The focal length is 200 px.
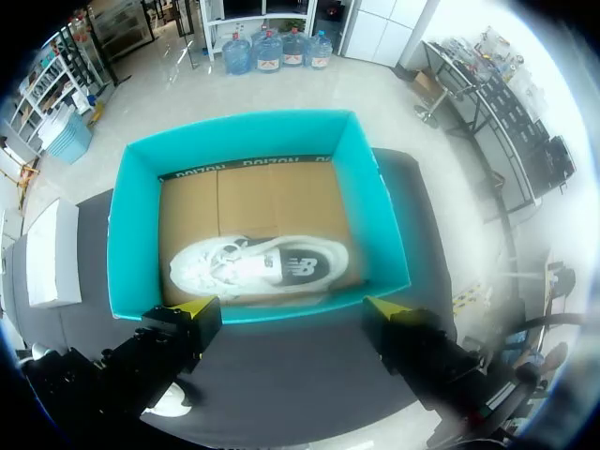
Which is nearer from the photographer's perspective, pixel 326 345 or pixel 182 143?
pixel 182 143

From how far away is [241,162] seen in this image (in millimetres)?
385

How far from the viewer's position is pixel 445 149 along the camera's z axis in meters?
1.530

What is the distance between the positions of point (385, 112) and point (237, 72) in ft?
5.125

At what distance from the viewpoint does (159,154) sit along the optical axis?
28.8cm

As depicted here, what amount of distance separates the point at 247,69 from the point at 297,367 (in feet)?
7.574

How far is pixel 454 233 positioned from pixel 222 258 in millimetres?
1791

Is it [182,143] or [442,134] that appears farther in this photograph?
[442,134]

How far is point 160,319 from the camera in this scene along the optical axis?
0.203 feet

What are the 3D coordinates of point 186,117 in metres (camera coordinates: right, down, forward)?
(-0.964, -0.981, 1.382)

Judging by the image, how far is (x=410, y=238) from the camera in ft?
1.303

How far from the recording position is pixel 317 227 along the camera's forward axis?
380mm

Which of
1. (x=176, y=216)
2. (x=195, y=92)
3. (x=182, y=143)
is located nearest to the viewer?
(x=182, y=143)

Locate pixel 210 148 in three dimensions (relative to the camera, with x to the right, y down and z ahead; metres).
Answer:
(-0.153, -0.144, 0.320)

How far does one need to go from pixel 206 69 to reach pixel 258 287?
252.1 cm

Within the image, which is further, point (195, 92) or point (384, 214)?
point (195, 92)

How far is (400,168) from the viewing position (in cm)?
44.5

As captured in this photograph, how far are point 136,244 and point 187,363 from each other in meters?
0.304

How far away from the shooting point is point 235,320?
0.629ft

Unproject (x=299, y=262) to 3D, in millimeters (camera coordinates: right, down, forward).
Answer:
(7, 46, 259)

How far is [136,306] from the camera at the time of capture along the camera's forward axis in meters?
0.227

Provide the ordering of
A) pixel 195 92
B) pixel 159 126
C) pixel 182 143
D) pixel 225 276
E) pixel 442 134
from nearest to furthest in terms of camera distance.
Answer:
pixel 225 276 < pixel 182 143 < pixel 159 126 < pixel 195 92 < pixel 442 134

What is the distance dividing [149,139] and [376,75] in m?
2.627
